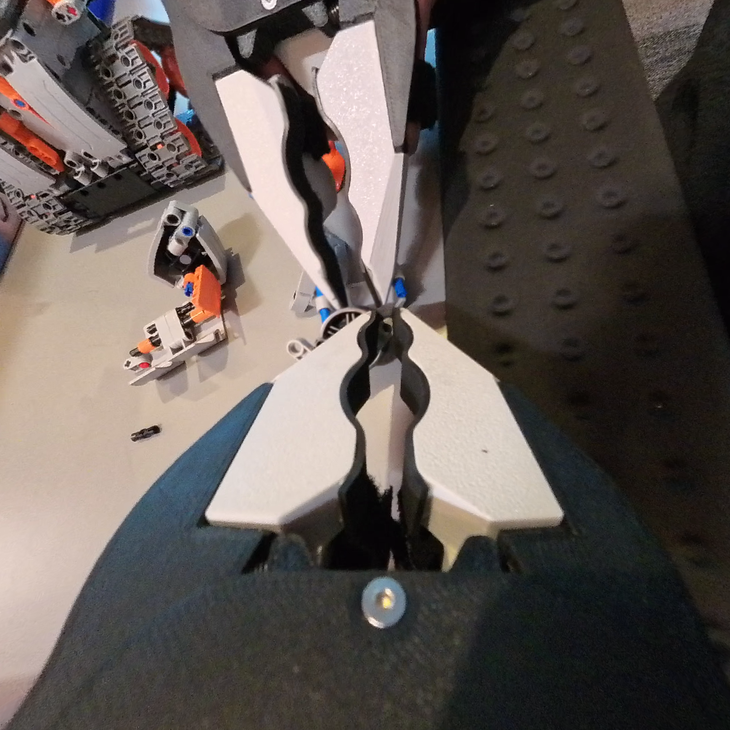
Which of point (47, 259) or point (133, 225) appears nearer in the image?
point (133, 225)

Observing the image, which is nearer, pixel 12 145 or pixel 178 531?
pixel 178 531

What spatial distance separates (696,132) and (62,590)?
372 mm

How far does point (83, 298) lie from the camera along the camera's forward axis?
28.9 cm

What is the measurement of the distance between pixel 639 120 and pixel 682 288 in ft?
0.269

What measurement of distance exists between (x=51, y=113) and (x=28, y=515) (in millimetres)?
240

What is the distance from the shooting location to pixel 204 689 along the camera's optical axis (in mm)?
45

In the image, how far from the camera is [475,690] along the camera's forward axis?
0.042 meters

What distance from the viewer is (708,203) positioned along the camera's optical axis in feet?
0.404

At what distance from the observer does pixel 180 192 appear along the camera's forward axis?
0.286 m

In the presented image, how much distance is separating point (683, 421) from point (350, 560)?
137mm

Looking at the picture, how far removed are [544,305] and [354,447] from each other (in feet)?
0.346

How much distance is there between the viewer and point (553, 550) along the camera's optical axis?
58mm

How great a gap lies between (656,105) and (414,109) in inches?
4.87

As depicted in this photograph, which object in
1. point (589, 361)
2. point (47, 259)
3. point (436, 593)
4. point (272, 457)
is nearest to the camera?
point (436, 593)

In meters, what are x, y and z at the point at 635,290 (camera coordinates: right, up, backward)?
(0.102, 0.028, -0.129)

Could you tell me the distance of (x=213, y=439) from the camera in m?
0.082

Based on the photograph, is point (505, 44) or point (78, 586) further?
point (78, 586)

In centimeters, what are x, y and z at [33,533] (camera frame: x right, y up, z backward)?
(-19.7, -10.0, -23.4)

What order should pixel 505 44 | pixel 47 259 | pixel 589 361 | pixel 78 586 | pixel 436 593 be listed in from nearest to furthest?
pixel 436 593, pixel 589 361, pixel 505 44, pixel 78 586, pixel 47 259

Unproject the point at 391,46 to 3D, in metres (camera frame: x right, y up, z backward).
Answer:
(0.009, 0.108, -0.118)

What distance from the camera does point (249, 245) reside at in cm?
24.2

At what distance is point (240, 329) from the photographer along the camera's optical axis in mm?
223
